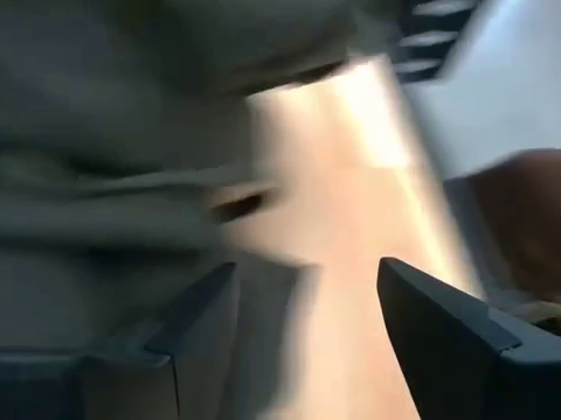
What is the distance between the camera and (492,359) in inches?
2.31

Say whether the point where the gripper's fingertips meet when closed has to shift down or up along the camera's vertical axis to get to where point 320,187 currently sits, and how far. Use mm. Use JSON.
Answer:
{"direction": "up", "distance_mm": 34}

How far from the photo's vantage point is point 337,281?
198mm

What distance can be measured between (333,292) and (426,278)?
0.108 meters

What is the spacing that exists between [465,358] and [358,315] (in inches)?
5.09

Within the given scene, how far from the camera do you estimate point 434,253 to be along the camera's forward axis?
0.208 meters

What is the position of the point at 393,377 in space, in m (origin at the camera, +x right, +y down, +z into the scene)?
(0.054, 0.080, 0.179)

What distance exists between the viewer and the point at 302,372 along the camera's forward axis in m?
0.173

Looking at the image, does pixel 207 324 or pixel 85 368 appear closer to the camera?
pixel 85 368

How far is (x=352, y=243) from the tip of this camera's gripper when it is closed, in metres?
0.104

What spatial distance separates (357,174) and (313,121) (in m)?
0.048

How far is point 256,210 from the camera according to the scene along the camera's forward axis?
0.205 m

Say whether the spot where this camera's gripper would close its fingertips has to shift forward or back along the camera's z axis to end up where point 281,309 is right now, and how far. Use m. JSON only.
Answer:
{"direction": "forward", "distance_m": 0.071}

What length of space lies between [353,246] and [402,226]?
3.2 centimetres

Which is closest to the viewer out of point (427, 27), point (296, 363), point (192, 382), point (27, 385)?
point (27, 385)

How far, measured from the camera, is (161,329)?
0.065m

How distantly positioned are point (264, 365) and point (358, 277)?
0.068 m

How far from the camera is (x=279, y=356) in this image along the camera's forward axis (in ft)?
0.563

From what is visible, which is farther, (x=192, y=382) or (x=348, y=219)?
(x=348, y=219)

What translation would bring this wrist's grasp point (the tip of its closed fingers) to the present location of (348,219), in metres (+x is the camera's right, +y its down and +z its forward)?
(0.029, -0.015, 0.106)

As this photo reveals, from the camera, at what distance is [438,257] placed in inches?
8.15

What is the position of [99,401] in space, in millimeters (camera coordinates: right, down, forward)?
(-19, 20, 39)

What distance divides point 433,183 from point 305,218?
0.088m

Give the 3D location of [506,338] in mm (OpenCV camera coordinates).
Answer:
(37, 21, 62)

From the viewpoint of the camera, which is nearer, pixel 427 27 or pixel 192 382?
pixel 192 382

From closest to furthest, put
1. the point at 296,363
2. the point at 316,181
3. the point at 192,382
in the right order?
the point at 192,382, the point at 296,363, the point at 316,181

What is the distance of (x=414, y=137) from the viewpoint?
0.259 meters
